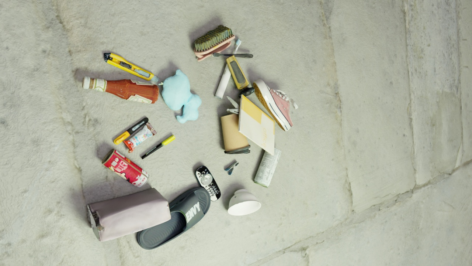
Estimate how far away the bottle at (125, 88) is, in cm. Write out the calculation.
Edges: (83, 81), (158, 95)
Real size across the line of sight ≈ 22.0 cm
Size in pixels = √((158 - 83)² + (95 - 81)²) = 76 px
Focal length ≈ 340 px
Depth = focal length · real size / size in pixels = 340 · 22.0 / 76 = 98.4 cm
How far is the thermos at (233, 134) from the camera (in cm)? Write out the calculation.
Edges: (232, 113), (238, 153)
Real size across the line of sight ≈ 13.7 cm
Size in pixels = √((238 - 232)² + (153 - 113)²) = 40 px
Depth = focal length · real size / size in pixels = 340 · 13.7 / 40 = 116.5 cm
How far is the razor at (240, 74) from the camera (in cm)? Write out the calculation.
Edges: (233, 55), (247, 96)
Real size across the line of sight ≈ 14.5 cm
Size in pixels = √((247 - 233)² + (96 - 55)²) = 43 px
Depth = focal length · real size / size in pixels = 340 · 14.5 / 43 = 114.7 cm
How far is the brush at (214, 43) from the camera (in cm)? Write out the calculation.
Edges: (194, 52), (231, 31)
Real size across the line of sight ≈ 14.1 cm
Size in pixels = √((231 - 194)² + (52 - 31)²) = 43 px
Depth = focal length · real size / size in pixels = 340 · 14.1 / 43 = 111.5 cm
